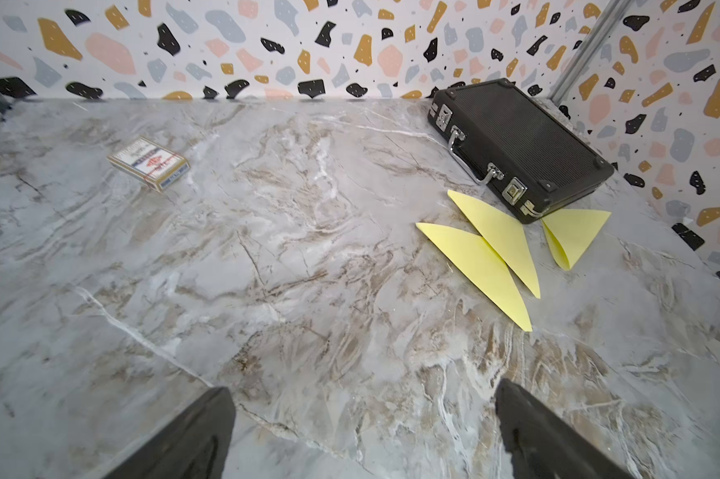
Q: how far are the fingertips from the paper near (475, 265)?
approximately 35.3 centimetres
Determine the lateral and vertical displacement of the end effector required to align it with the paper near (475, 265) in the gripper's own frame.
right 16.2 centimetres / down 12.8 centimetres
